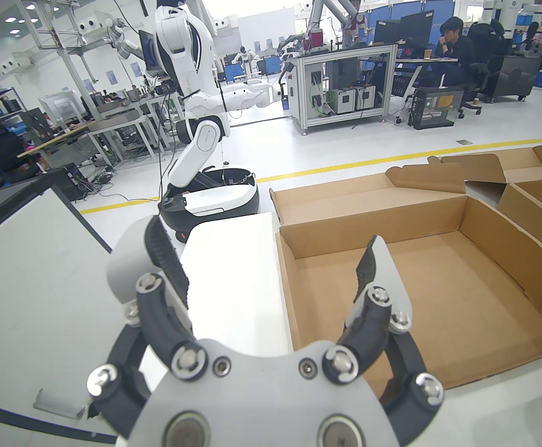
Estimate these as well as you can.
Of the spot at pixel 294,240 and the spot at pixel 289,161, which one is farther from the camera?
That's the spot at pixel 289,161.
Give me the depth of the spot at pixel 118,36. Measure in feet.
Close to 8.2 ft.
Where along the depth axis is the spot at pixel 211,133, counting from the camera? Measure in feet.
That's 3.9 ft.
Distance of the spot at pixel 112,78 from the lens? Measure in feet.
Close to 12.9 ft.
